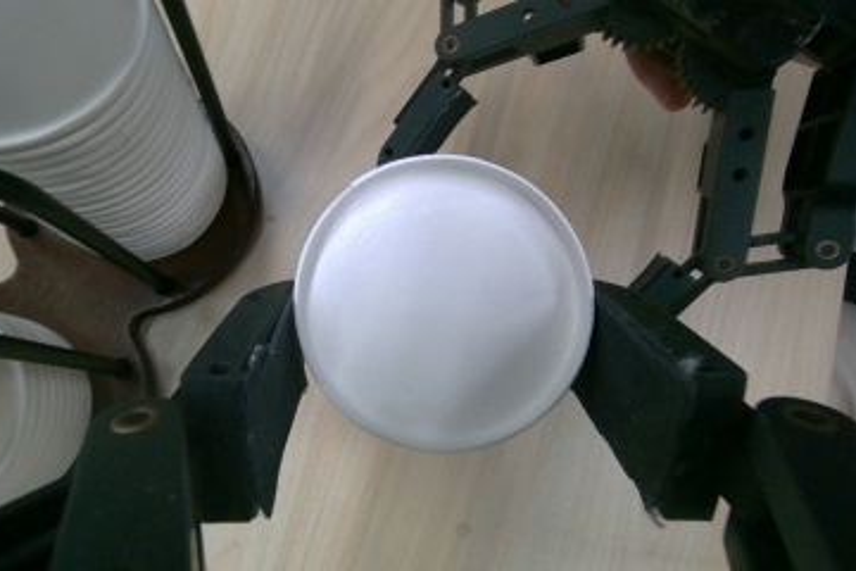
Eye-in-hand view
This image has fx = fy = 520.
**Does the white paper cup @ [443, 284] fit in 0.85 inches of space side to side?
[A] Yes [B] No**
B

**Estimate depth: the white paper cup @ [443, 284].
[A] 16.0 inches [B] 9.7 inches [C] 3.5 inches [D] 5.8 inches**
C

